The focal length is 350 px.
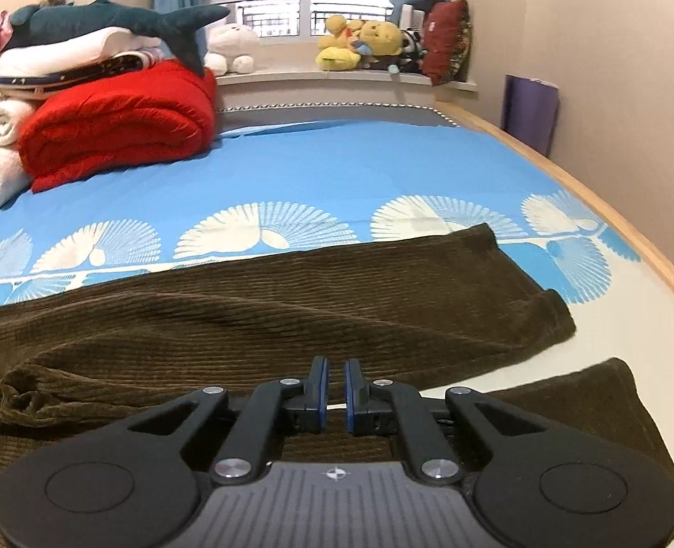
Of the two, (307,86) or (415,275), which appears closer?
(415,275)

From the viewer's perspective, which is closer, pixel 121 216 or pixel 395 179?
pixel 121 216

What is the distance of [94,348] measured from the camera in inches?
12.34

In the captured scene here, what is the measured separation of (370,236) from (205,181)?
39.5 cm

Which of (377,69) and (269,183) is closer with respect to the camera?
(269,183)

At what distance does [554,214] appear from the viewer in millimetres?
610

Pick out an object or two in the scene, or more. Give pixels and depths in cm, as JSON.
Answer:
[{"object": "brown pants", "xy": [257, 325], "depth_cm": 35.0}, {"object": "blue bed", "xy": [341, 166], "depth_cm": 75.6}]

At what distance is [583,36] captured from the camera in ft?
2.613

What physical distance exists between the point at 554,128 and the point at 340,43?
2.998 feet

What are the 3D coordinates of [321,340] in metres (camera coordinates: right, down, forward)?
(-0.015, 0.065, 0.345)

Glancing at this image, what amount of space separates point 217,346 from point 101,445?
0.304 m

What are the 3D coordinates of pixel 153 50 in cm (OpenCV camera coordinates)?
(-53.0, -65.2, 77.4)

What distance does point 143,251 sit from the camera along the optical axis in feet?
1.606

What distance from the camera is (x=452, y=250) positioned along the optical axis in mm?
493

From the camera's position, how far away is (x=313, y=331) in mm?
346

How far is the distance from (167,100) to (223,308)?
638mm

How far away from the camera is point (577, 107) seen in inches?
37.57

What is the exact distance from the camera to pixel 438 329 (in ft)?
1.244
